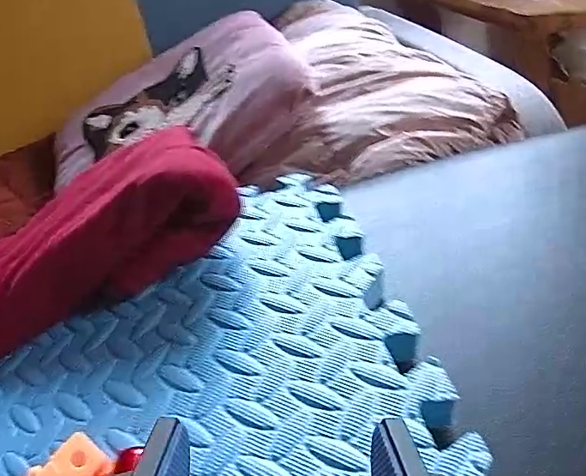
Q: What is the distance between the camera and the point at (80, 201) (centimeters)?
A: 33.3cm
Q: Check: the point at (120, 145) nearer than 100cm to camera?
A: yes
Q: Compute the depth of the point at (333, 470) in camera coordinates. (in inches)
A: 8.2in
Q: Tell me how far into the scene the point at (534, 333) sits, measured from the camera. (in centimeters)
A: 25.3cm
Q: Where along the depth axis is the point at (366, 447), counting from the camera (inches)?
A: 8.5in
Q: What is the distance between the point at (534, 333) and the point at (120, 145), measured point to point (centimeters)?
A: 56.5cm
